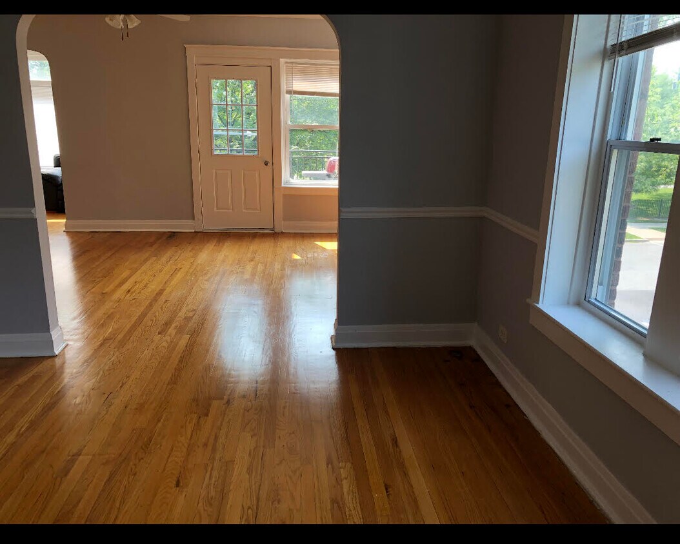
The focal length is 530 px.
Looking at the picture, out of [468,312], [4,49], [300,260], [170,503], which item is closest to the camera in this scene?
[170,503]

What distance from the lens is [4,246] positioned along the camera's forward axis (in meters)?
3.08

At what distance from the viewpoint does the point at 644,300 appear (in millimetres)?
2121

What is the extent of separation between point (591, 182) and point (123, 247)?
515 cm

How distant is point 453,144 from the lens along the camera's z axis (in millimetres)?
3193

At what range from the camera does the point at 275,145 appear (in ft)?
22.0

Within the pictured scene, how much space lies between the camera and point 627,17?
6.94 feet

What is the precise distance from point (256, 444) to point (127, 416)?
27.8 inches

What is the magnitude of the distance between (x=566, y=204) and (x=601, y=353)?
0.72 metres

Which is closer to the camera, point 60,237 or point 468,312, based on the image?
point 468,312

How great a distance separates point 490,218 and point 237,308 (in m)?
2.08

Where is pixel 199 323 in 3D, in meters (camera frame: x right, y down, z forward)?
(-1.03, 0.38, 3.86)

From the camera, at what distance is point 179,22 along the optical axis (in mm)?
6223

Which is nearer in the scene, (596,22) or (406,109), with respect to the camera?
(596,22)

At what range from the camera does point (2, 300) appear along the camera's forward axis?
3150mm

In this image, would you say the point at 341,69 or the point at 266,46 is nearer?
the point at 341,69

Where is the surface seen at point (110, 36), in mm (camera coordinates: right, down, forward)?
(-2714, -2783, 6207)

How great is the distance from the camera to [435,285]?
11.3 ft

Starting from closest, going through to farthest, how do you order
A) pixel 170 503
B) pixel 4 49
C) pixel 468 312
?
1. pixel 170 503
2. pixel 4 49
3. pixel 468 312

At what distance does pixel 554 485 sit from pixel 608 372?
54cm

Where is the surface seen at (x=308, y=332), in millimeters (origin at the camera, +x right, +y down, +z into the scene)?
(-221, 430, 3707)

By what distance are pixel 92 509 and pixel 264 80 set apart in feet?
18.3

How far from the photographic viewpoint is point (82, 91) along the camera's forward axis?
250 inches
